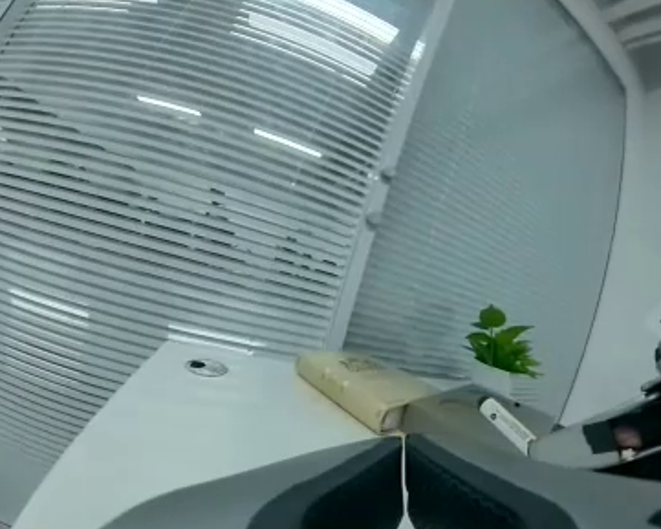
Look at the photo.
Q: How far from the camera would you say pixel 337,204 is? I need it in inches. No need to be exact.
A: Somewhere near 23 in.
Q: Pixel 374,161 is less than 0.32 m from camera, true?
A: no
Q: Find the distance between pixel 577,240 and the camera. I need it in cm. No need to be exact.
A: Its depth is about 77 cm.
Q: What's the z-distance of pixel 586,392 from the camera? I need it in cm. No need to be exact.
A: Estimated at 75 cm.
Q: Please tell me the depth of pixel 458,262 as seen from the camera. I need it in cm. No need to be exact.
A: 65 cm, roughly.
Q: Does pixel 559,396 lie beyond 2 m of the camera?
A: no
